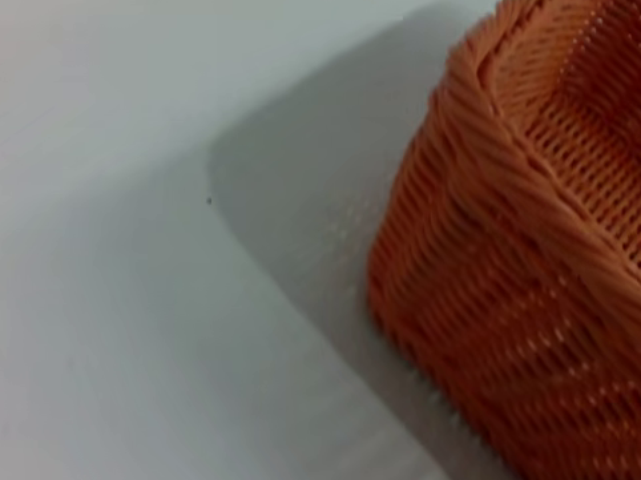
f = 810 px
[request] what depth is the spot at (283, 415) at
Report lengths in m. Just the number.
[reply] 0.242
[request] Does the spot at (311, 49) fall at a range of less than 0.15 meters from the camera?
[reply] Nope
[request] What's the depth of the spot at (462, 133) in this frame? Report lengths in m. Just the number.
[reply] 0.206
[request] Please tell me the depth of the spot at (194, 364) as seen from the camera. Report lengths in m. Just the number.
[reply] 0.234
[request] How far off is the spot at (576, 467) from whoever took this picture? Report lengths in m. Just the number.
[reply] 0.245
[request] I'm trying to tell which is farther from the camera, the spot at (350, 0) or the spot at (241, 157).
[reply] spot at (350, 0)
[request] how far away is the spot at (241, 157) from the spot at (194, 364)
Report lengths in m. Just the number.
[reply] 0.085
